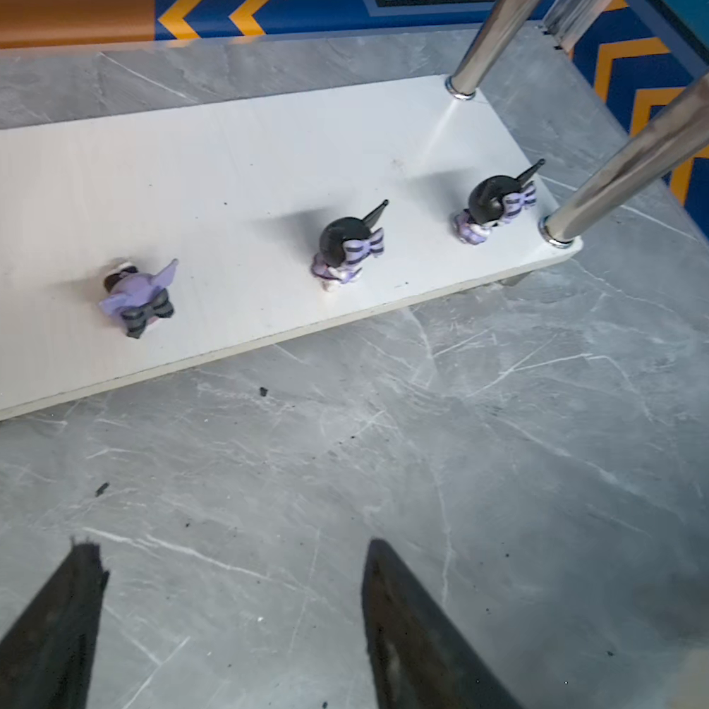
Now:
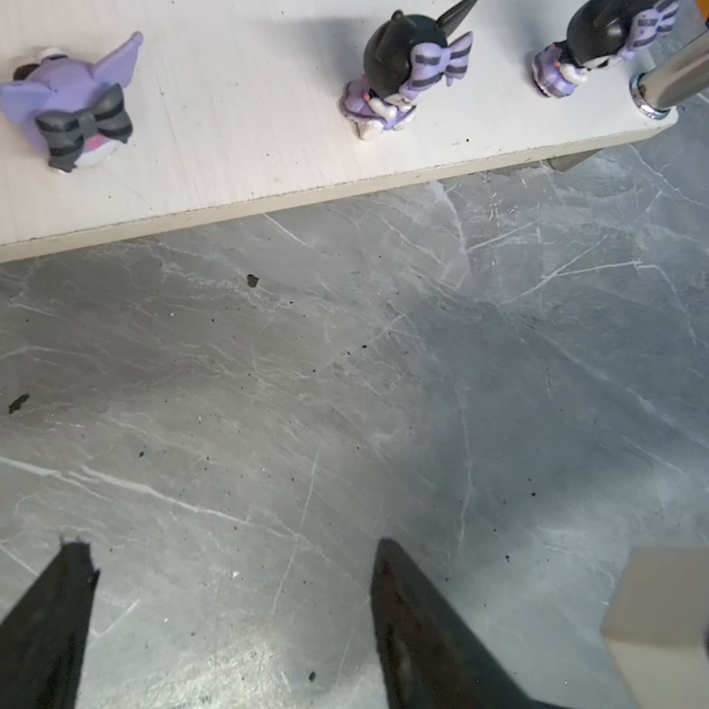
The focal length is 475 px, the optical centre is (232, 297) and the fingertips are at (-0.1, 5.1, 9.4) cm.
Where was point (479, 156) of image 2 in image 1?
[416, 293]
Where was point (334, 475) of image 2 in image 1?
[334, 540]
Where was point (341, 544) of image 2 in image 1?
[342, 596]
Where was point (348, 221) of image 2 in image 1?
[335, 341]
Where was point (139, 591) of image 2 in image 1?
[189, 630]
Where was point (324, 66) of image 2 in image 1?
[299, 244]
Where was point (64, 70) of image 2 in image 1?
[135, 281]
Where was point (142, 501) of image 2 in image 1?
[189, 561]
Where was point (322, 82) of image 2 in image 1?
[297, 255]
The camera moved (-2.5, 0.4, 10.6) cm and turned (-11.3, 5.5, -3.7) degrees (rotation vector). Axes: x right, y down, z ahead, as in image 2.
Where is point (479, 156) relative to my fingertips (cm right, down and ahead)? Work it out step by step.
In image 1: (416, 293)
Lens distortion: small
Without the rotation = (416, 293) rotated by (11.3, -5.5, 3.7) degrees = (371, 210)
Parallax in x = 371 − 479 = -108 px
Pixels from centre = 371 − 232 = 139 px
Depth = (focal length × move right − pixels from centre × move ahead) / parallax = (475 × (-2.5) − 139 × 10.6) / (-108) = (-1187.5 − 1473.4) / (-108) = -2660.9 / (-108) = 24.6 cm
Right of the camera ≈ 12.9 cm
Down from the camera ≈ -6.8 cm
From the fingertips = (right, down, depth) − fingertips = (12.9, -6.8, 24.6) − (-0.1, 5.1, 9.4) = (13.0, -11.9, 15.2) cm
Between the fingers? no
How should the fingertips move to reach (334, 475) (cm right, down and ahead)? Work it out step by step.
In image 1: (334, 540)
Lens distortion: small
Without the rotation = (334, 540) rotated by (11.3, -5.5, 3.7) degrees = (270, 433)
Parallax in x = 270 − 334 = -64 px
Pixels from centre = 270 − 232 = 38 px
Depth = (focal length × move right − pixels from centre × move ahead) / parallax = (475 × (-2.5) − 38 × 10.6) / (-64) = (-1187.5 − 402.8) / (-64) = -1590.3 / (-64) = 24.8 cm
Right of the camera ≈ 5.3 cm
Down from the camera ≈ 8.7 cm
From the fingertips = (right, down, depth) − fingertips = (5.3, 8.7, 24.8) − (-0.1, 5.1, 9.4) = (5.4, 3.6, 15.4) cm
Between the fingers? no
